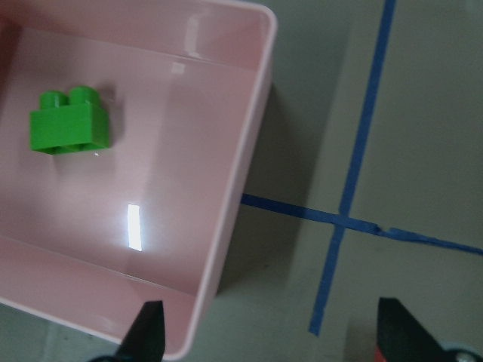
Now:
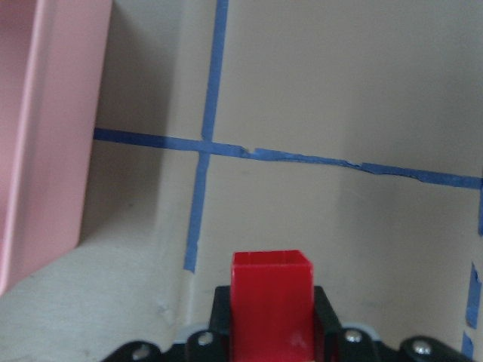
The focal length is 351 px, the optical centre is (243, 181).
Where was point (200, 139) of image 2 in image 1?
[337, 213]
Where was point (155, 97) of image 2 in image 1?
[299, 170]
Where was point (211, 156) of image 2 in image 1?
[346, 230]
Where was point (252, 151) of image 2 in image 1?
[387, 229]
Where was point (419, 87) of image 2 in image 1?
out of view
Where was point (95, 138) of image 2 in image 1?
[241, 202]
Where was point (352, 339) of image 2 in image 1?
on the gripper
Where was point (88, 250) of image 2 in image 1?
[223, 301]
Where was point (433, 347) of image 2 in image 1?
on the gripper
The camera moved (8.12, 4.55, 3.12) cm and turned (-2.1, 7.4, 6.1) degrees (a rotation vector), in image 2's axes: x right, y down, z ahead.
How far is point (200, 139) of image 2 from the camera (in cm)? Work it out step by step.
Match in image 1: (337, 213)
Lens distortion: small
Without the rotation = (337, 213) rotated by (2.1, -7.4, -6.1) degrees = (292, 192)
Parallax in x = 292 − 200 = 92 px
Pixels from centre = 292 − 243 = 49 px
Depth = (focal length × move right − pixels from centre × move ahead) ÷ parallax = (351 × 8.12 − 49 × 3.12) ÷ 92 = (2850.12 − 152.88) ÷ 92 = 2697.24 ÷ 92 = 29.3 cm
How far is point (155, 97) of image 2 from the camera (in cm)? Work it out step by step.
Match in image 1: (299, 170)
Lens distortion: small
Without the rotation = (299, 170) rotated by (2.1, -7.4, -6.1) degrees = (251, 154)
Parallax in x = 251 − 155 = 96 px
Pixels from centre = 251 − 243 = 8 px
Depth = (focal length × move right − pixels from centre × move ahead) ÷ parallax = (351 × 8.12 − 8 × 3.12) ÷ 96 = (2850.12 − 24.96) ÷ 96 = 2825.16 ÷ 96 = 29.4 cm
